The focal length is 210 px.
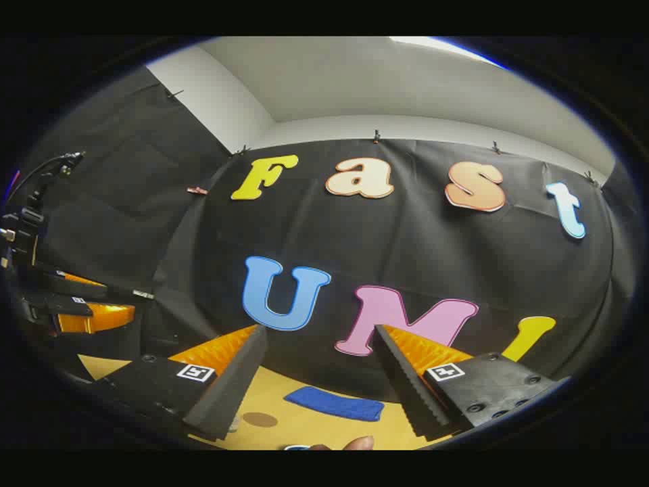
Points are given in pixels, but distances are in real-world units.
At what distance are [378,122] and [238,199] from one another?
1398 mm

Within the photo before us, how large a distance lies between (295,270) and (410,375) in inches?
24.98

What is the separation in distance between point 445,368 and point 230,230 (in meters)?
0.871

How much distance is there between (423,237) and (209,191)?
1039 mm

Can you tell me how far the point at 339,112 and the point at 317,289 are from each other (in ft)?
6.368

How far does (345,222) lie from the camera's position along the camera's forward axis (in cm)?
67.4

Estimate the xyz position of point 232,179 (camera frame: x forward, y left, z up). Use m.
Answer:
(0.917, 0.460, 0.379)

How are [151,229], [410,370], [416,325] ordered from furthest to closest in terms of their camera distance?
[151,229]
[416,325]
[410,370]

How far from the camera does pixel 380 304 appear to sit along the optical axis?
0.560 meters

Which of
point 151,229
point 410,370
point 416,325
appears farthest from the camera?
point 151,229

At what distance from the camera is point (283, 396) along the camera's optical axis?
0.606 m

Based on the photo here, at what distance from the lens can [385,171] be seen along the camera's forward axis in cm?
69.8

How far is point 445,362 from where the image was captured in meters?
0.072

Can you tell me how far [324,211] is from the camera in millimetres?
714

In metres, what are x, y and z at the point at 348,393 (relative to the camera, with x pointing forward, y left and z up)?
(0.530, -0.093, -0.606)

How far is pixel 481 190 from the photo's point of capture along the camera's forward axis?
0.522 meters

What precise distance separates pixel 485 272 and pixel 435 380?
2.012 ft

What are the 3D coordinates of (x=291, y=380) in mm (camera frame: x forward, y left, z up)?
(623, 130, -609)

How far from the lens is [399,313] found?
53.3cm

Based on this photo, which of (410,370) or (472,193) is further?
(472,193)

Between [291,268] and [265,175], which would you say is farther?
[265,175]

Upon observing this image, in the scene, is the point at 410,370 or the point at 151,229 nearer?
the point at 410,370

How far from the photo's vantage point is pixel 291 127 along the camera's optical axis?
1.661 m
